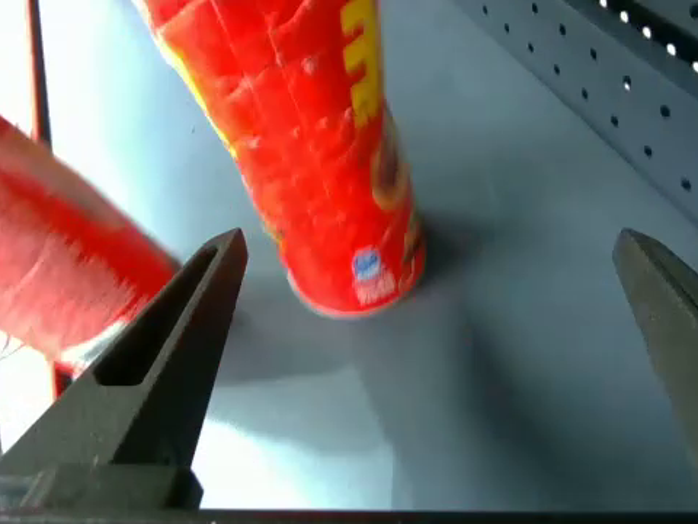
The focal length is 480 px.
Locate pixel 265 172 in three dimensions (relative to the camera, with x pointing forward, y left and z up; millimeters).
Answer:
(140, 24, 26)

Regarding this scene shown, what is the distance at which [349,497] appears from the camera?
0.187m

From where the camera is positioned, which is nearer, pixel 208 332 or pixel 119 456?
pixel 119 456

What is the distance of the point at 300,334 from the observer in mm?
223

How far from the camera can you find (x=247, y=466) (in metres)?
0.200

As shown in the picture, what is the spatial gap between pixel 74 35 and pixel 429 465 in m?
0.406

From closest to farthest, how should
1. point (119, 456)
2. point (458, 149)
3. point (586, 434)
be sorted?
point (119, 456), point (586, 434), point (458, 149)

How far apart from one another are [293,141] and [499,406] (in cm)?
13.2

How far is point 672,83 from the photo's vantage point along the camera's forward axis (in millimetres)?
191

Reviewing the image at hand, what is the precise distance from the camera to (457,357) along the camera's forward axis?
20.1 cm

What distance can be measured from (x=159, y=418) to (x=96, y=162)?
0.274m

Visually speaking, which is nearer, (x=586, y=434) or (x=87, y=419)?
(x=87, y=419)

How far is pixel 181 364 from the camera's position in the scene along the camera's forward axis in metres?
0.092

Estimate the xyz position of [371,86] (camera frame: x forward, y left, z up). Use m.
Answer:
(0.125, -0.006, 0.046)

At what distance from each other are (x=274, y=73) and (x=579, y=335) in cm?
16.0

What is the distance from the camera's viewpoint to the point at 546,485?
17.1 centimetres

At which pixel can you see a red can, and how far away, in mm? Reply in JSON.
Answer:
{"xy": [342, 160], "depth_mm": 136}

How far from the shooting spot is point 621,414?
0.573ft
